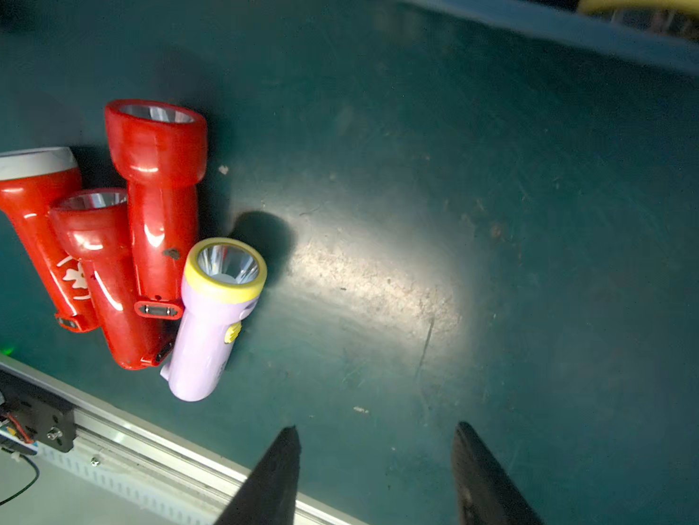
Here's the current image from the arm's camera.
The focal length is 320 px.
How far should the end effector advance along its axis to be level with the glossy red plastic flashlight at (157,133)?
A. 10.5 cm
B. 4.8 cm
A. 10.5 cm
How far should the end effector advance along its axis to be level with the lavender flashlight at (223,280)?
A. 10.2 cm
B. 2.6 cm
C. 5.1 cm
A. 10.2 cm
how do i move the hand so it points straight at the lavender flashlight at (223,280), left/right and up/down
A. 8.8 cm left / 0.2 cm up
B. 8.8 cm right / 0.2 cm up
A. 8.8 cm left / 0.2 cm up
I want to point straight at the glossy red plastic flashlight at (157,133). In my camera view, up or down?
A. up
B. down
A. up
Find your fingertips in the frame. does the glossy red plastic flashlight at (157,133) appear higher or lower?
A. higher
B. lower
A. higher
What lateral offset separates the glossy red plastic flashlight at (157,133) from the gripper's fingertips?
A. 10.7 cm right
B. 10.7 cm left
B. 10.7 cm left
